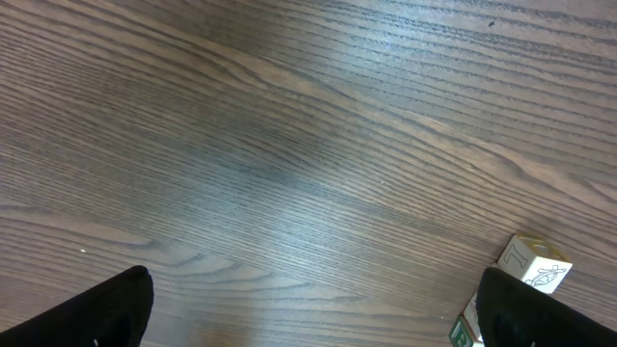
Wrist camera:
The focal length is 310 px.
So how far away from us is the pale block @ 532,260 in this picture? (Unit: metres) Roughly 0.229 meters from the viewpoint.
For the pale block @ 532,260, what's the left/right correction for the gripper? (Unit: metres) Best guess: 0.165 meters right.
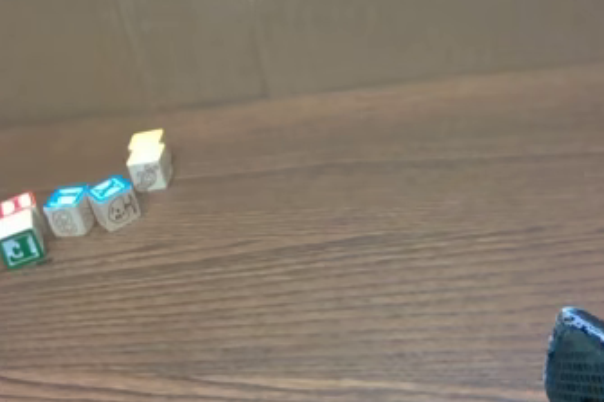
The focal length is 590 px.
So how far away from us is the green-print block in this picture? (Unit: metres) Roughly 0.451 meters from the viewpoint.
For the green-print block, what's the left/right correction for the gripper? (Unit: metres) Best guess: 0.189 meters left.
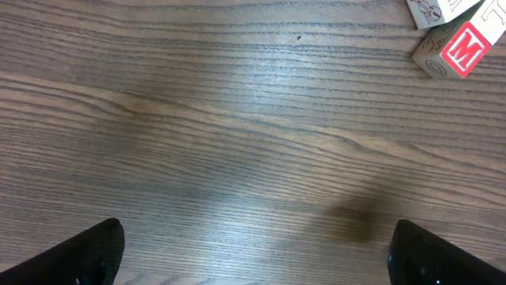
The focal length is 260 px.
So how far away from us is the block @ 432,12 in this picture? (Unit: metres) Roughly 0.187 meters from the viewpoint.
For the block @ 432,12, what's the left/right correction for the gripper? (Unit: metres) Best guess: 0.133 meters right.
